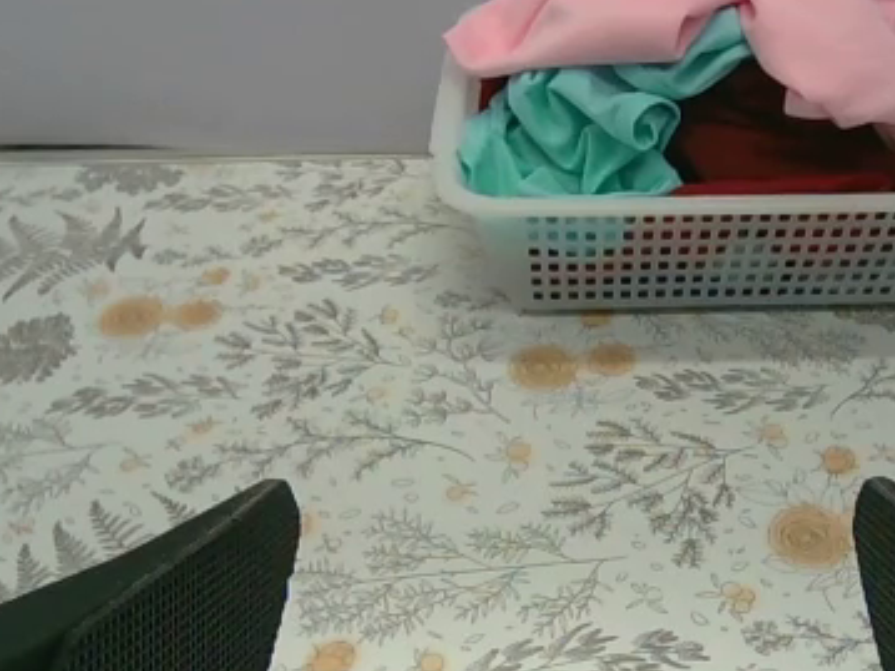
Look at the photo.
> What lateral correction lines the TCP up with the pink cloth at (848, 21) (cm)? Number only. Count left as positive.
-13.8
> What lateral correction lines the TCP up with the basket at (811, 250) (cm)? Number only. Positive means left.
-12.8
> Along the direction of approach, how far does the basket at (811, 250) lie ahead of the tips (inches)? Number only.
12.8
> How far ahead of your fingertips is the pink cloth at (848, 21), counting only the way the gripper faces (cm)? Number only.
38.4
